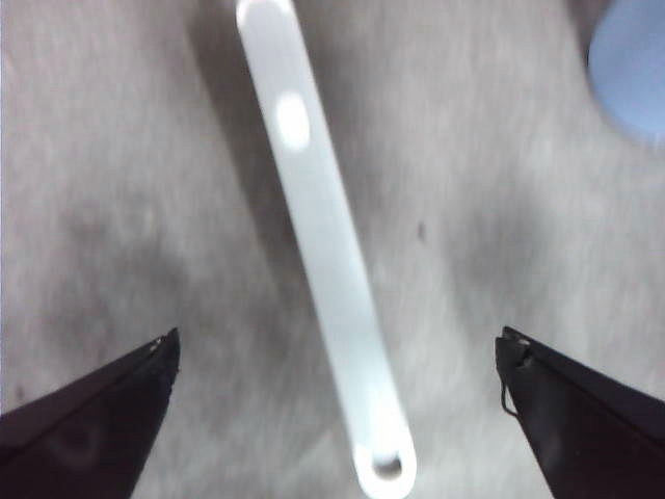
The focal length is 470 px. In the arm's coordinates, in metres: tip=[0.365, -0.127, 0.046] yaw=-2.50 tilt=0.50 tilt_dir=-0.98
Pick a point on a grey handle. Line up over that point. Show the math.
Grey handle: at (327, 270)
Spot straight below the gripper: (339, 342)
Error right in the picture ~ -0.003 m
Error up in the picture ~ 0.022 m
Picture right, in the arm's axes = (cos(yaw), sin(yaw)) = (cos(-2.50), sin(-2.50)) = (-0.801, -0.598)
Picture up, in the arm's axes = (-sin(yaw), cos(yaw)) = (0.598, -0.801)
Move = error right * picture right + error up * picture up = -0.003 * (-0.801, -0.598) + 0.022 * (0.598, -0.801) = (0.016, -0.016) m
Goal = tip + move = (0.365, -0.127) + (0.016, -0.016) = (0.381, -0.143) m
Distance to move = sqrt(0.016**2 + (-0.016)**2) = 0.023 m
Already lined up (within 0.02 m)? 0.023 >= 0.02, so no
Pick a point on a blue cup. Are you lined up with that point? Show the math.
Blue cup: at (634, 62)
Spot straight below the gripper: (339, 342)
Error right in the picture ~ 0.091 m
Error up in the picture ~ 0.085 m
Picture right, in the arm's axes = (cos(yaw), sin(yaw)) = (cos(-2.50), sin(-2.50)) = (-0.801, -0.598)
Picture up, in the arm's axes = (-sin(yaw), cos(yaw)) = (0.598, -0.801)
Move = error right * picture right + error up * picture up = 0.091 * (-0.801, -0.598) + 0.085 * (0.598, -0.801) = (-0.022, -0.123) m
Goal = tip + move = (0.365, -0.127) + (-0.022, -0.123) = (0.343, -0.250) m
Distance to move = sqrt((-0.022)**2 + (-0.123)**2) = 0.125 m
Lined up (within 0.02 m)? 0.125 >= 0.02, so no
